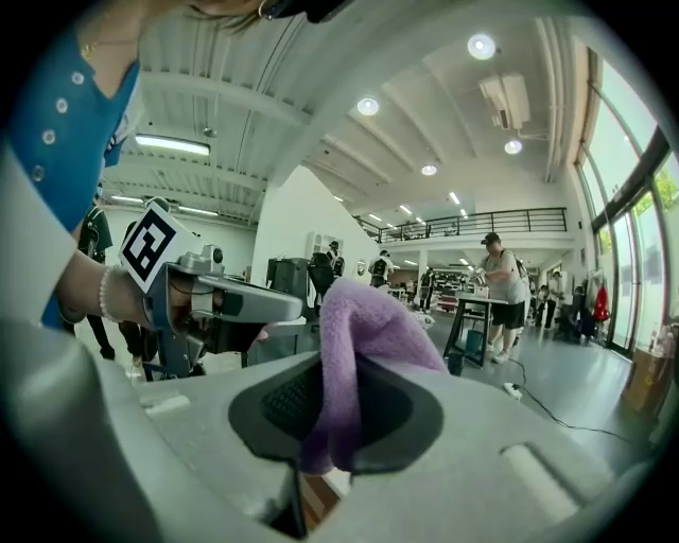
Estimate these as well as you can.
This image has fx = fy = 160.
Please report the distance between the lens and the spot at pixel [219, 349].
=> From where the picture was taken, the spot at pixel [219, 349] is about 156 millimeters away.
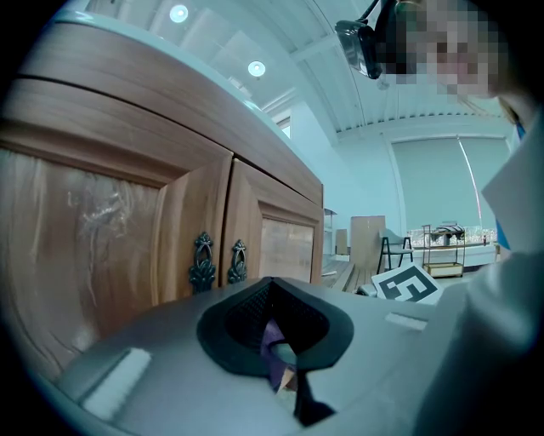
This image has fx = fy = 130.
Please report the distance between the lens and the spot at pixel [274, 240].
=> From where the picture was taken, the spot at pixel [274, 240] is about 177 millimeters away.
